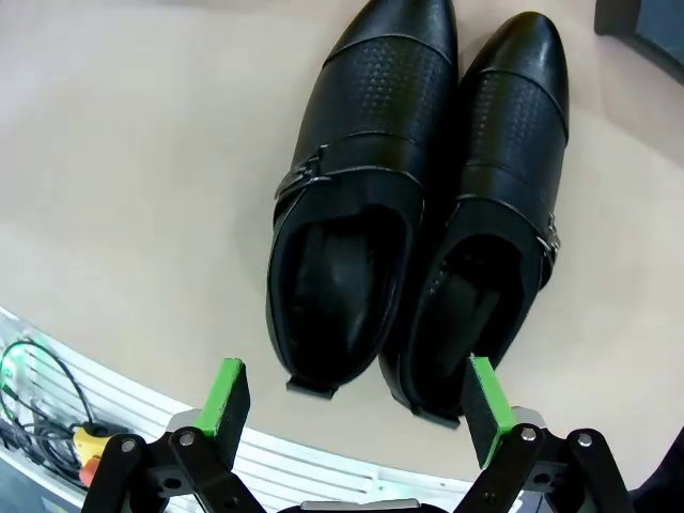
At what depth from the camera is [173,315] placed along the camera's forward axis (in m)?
0.29

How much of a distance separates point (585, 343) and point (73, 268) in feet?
1.48

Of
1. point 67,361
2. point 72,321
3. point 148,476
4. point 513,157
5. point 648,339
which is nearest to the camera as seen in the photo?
point 148,476

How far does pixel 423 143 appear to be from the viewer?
187mm

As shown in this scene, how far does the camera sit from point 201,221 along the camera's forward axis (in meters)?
0.28

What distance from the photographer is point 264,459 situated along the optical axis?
0.48 metres

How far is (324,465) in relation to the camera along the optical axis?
1.556 feet

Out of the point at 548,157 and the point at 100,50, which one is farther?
the point at 100,50

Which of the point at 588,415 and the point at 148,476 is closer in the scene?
the point at 148,476

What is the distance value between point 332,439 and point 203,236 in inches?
7.74

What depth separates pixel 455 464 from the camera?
30.4 cm

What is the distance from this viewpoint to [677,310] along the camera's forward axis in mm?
262

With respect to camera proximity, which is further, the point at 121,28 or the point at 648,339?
the point at 648,339

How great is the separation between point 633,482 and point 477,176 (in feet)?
1.37

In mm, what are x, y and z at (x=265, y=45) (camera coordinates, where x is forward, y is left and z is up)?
(247, 57, 158)

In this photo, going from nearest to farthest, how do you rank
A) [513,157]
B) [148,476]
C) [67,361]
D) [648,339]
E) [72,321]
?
[148,476] → [513,157] → [648,339] → [72,321] → [67,361]

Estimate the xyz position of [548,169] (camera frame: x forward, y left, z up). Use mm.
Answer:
(190, -113, 52)

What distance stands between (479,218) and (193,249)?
0.686ft

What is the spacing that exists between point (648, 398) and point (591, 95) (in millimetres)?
287

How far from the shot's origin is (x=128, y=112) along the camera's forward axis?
0.860 feet

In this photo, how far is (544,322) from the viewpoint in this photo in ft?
0.90

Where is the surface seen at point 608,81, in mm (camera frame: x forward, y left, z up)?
(231, -208, 143)

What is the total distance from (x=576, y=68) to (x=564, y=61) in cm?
4.1
